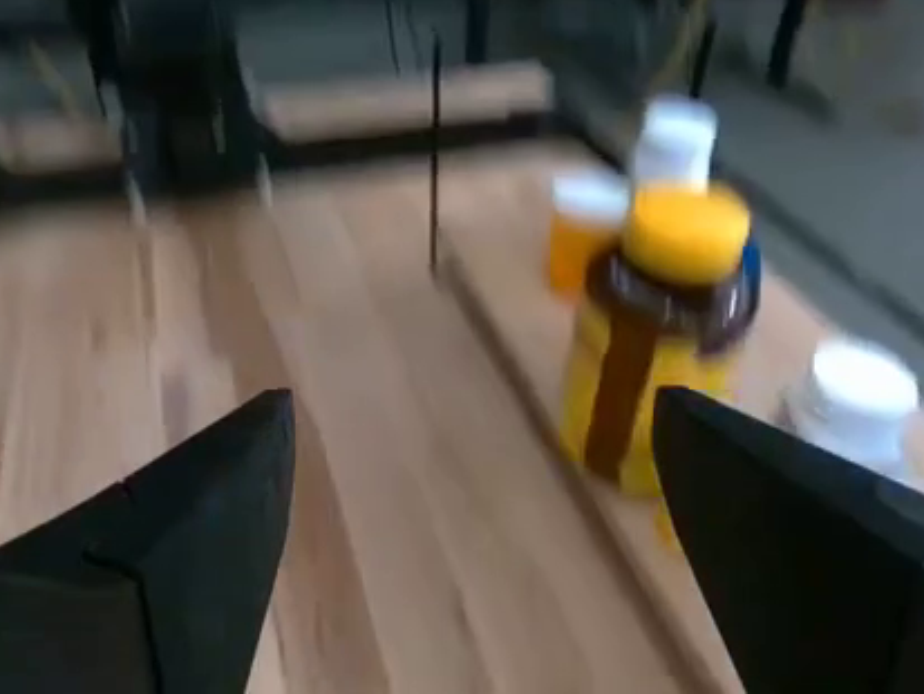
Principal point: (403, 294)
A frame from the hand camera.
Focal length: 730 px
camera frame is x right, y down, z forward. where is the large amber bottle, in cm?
9.7, 0.5, 28.1
